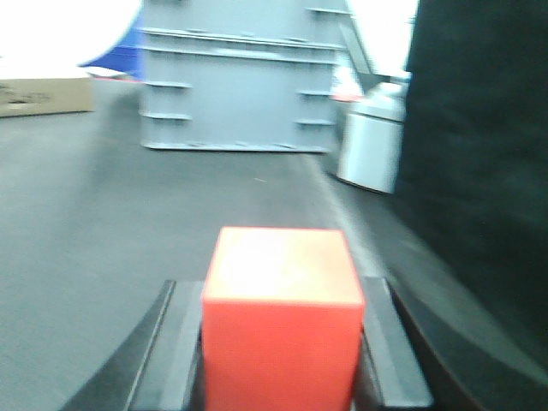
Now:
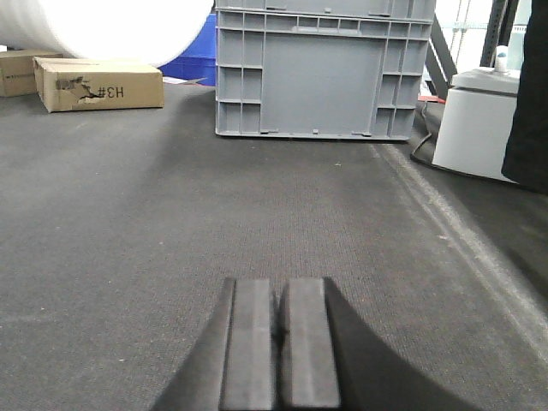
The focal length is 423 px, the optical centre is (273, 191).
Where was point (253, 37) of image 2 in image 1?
[178, 57]
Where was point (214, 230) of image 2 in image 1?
[141, 257]
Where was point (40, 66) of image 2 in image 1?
out of view
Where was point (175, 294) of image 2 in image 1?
[104, 327]
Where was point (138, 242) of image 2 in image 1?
[68, 274]
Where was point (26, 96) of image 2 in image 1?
out of view
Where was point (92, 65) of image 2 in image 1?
[16, 68]
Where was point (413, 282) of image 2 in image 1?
hidden
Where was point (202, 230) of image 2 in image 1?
[130, 258]
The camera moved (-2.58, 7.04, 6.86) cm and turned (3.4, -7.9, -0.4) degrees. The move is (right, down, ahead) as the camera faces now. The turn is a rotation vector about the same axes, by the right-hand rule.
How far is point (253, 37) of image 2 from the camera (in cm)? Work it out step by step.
Match in image 1: (178, 57)
Lens distortion: small
With the camera's turn undone = (178, 57) rotated by (-3.4, 7.9, 0.4) degrees = (240, 86)
Disparity in y = 86 - 37 = 49 px
Pixels from centre = 86 - 191 = -105 px
Depth = (focal length × move down - pixels from centre × move ahead) / disparity = (423 × 7.04 - (-105) × 6.86) / 49 = (2977.92 - (-720.3)) / 49 = 3698.22 / 49 = 75.5 cm
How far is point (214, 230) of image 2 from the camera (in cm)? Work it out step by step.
Match in image 1: (141, 257)
Lens distortion: small
With the camera's turn undone = (141, 257) rotated by (-3.4, 7.9, 0.4) degrees = (201, 280)
Disparity in y = 280 - 230 = 50 px
Pixels from centre = 280 - 191 = 89 px
Depth = (focal length × move down - pixels from centre × move ahead) / disparity = (423 × 7.04 - 89 × 6.86) / 50 = (2977.92 - 610.54) / 50 = 2367.38 / 50 = 47.3 cm
